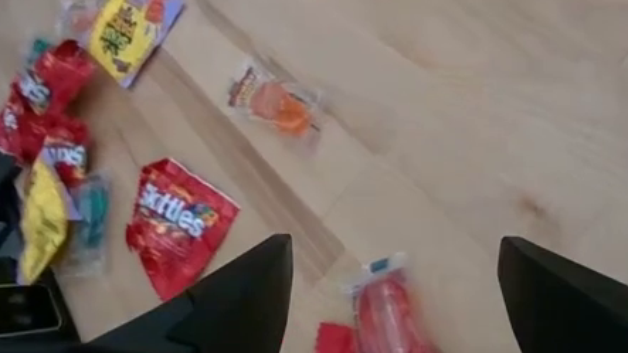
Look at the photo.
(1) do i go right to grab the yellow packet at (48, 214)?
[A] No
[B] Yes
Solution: A
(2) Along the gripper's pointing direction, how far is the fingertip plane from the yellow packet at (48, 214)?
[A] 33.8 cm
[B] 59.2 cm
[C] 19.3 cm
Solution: C
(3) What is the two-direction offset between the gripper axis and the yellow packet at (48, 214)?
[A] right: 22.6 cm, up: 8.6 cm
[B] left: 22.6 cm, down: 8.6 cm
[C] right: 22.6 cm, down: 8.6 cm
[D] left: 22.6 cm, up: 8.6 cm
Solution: B
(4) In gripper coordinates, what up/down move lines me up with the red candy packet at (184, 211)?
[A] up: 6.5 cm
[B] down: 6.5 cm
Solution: B
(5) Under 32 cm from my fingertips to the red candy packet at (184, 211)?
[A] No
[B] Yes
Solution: B
